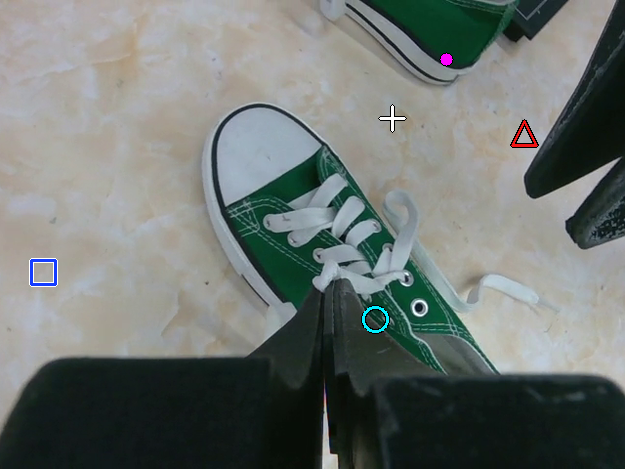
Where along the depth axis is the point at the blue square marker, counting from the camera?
~24.8 cm
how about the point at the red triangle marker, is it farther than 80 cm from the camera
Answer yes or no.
No
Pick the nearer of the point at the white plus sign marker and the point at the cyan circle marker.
The point at the cyan circle marker
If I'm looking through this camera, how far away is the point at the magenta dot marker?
~31.5 cm
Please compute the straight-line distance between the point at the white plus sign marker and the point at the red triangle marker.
~12.3 cm
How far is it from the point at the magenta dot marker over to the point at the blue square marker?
~30.7 cm
